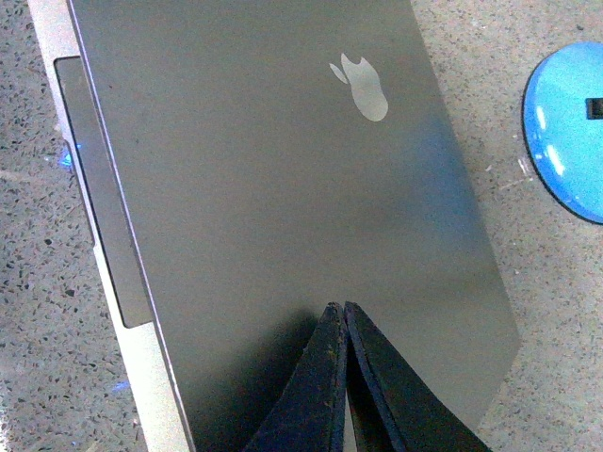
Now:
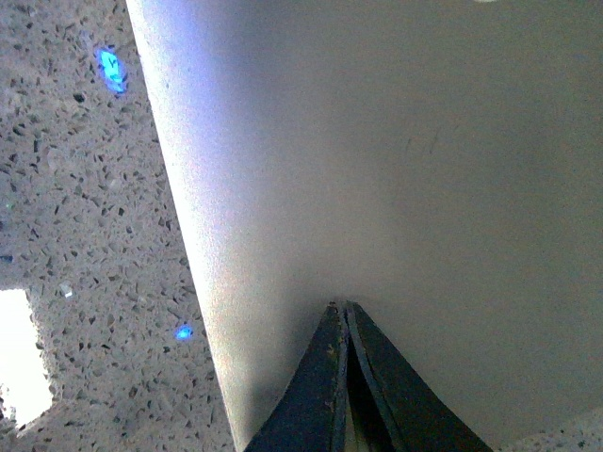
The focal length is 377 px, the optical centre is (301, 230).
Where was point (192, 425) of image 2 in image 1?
[122, 442]
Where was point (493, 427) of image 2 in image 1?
hidden
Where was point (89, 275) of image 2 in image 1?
[55, 352]
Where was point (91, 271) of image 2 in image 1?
[57, 350]
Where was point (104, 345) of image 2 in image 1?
[65, 395]
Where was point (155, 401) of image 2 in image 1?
[98, 428]
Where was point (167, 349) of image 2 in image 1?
[106, 395]
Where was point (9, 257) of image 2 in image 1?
[5, 346]
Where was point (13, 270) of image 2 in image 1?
[7, 354]
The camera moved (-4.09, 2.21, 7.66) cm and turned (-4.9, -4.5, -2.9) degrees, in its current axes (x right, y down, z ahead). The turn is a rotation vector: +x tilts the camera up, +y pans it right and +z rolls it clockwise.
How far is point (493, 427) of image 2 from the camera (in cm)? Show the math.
Match in image 1: hidden, so can't triangulate
Depth by eye ≈ 11.2 cm
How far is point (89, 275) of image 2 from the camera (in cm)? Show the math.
Match in image 1: (55, 352)
Lens distortion: small
Without the rotation = (55, 352) rotated by (4.9, 4.5, 2.9) degrees = (95, 302)
Shift in y = 302 − 275 = 27 px
Pixels from centre = 302 − 230 = 72 px
Depth = (focal length × move down − pixels from centre × move ahead) ÷ shift = (377 × 2.21 − 72 × 7.66) ÷ 27 = (833.17 − 551.52) ÷ 27 = 281.65 ÷ 27 = 10.4 cm
